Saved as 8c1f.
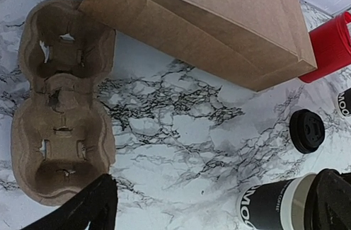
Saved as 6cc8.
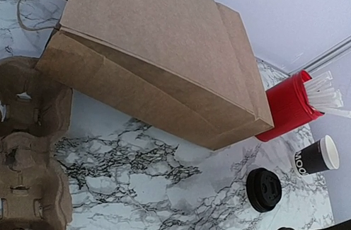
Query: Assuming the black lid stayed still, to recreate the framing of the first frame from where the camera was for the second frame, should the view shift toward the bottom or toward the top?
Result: toward the bottom
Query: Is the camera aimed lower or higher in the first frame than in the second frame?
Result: lower
